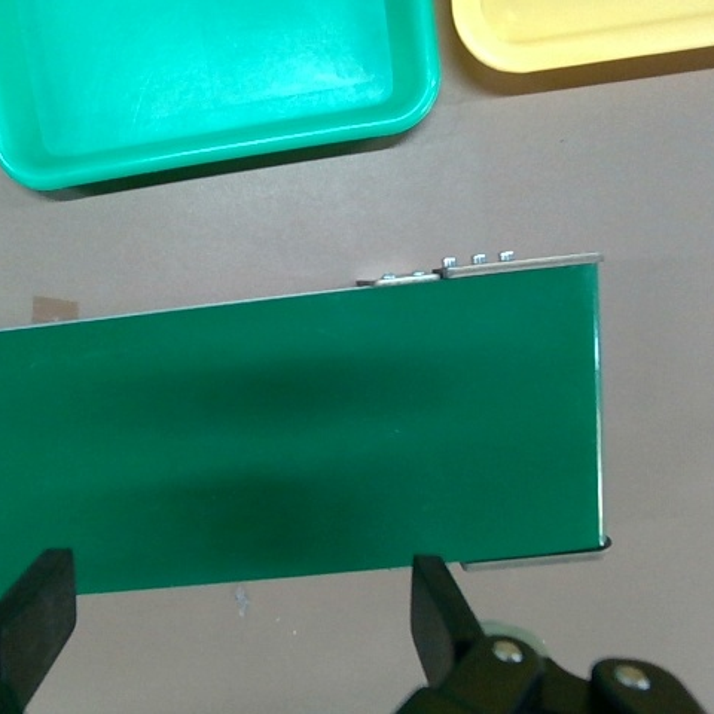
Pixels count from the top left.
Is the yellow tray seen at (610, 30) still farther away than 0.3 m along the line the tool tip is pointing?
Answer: Nope
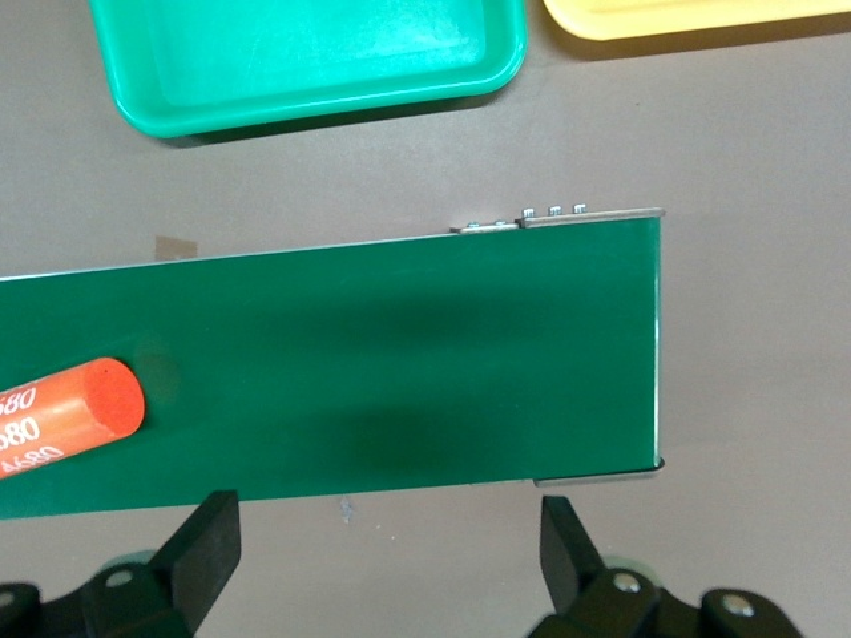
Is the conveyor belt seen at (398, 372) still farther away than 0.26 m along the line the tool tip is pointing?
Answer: Nope
